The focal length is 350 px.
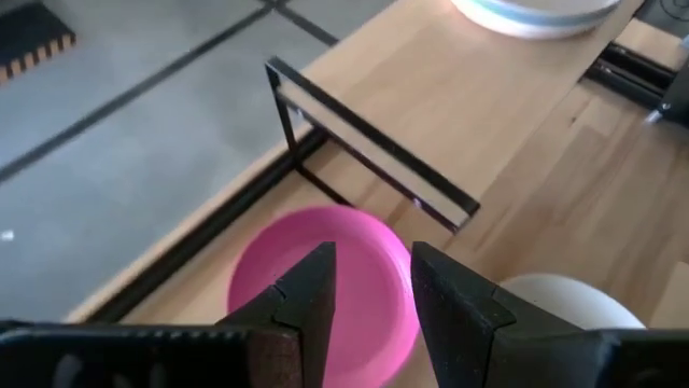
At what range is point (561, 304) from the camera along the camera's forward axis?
361mm

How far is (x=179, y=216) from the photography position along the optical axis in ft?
4.498

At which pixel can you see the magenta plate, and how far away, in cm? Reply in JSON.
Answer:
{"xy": [366, 291], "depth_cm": 37.2}

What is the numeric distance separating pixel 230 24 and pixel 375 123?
6.389 ft

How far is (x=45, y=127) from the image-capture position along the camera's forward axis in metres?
1.563

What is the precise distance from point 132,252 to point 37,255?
1.164ft

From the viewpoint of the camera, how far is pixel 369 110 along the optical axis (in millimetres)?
303

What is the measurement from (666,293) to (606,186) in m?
0.135

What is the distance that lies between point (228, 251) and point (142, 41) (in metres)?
1.935

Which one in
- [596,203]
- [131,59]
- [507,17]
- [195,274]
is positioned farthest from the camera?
[131,59]

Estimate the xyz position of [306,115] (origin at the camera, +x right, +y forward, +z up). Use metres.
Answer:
(-0.035, 0.304, 0.071)

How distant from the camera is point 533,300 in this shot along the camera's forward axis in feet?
1.199

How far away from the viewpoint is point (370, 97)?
309 millimetres

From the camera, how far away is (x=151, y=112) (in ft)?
5.278

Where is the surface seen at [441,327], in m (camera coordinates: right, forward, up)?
(0.022, 0.081, -0.030)

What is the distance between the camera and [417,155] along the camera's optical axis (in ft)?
0.923

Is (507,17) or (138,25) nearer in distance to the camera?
(507,17)

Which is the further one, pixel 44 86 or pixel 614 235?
pixel 44 86
